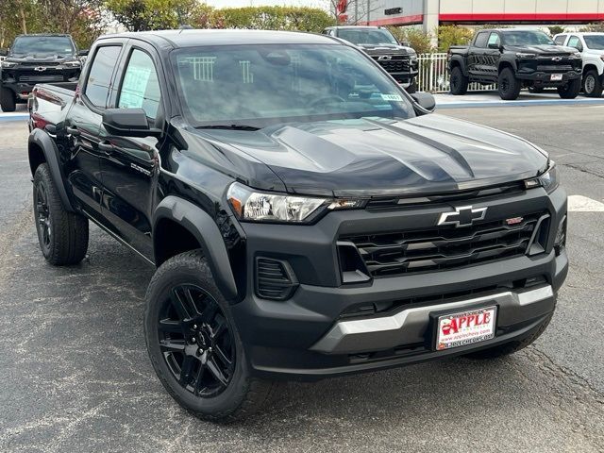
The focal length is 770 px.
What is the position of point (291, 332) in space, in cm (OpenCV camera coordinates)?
(-4, 40, 292)

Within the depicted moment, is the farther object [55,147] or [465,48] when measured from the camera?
[465,48]

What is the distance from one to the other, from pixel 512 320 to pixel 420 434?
63 cm

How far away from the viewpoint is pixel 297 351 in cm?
296

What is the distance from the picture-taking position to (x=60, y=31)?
27.1 m

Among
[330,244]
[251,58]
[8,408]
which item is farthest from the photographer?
[251,58]

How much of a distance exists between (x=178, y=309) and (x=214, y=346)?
0.26 meters

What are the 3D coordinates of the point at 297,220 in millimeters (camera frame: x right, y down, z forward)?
(-16, -23, 2941)

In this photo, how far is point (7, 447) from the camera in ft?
10.7

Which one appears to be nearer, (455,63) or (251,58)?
(251,58)

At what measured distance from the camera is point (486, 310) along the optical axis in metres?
3.12

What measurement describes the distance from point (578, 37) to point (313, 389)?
20.0m

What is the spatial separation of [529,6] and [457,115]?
27580mm

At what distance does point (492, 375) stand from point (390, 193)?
143cm

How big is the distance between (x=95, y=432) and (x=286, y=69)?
222 cm

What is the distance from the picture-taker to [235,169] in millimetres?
3182

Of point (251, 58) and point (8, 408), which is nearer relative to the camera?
point (8, 408)

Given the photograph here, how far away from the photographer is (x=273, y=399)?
3.26 metres

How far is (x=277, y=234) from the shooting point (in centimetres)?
293

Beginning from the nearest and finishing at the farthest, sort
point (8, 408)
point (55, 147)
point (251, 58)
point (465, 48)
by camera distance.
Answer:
point (8, 408) < point (251, 58) < point (55, 147) < point (465, 48)

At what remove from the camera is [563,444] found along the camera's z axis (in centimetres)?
322

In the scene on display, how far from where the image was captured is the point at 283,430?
11.0 feet

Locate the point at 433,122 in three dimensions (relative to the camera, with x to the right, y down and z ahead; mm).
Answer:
(705, -559, 4121)
